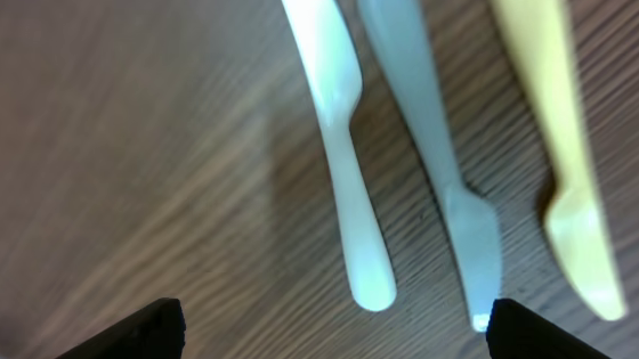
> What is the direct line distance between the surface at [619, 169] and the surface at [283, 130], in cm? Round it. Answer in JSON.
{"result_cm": 15}
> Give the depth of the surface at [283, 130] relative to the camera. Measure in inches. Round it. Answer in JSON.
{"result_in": 7}
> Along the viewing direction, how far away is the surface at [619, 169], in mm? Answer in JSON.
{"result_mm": 159}
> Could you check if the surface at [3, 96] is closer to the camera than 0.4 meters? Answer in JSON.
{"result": true}
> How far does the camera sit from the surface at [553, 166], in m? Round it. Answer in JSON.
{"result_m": 0.16}
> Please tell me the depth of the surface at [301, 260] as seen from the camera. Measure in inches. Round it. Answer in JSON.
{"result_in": 7}
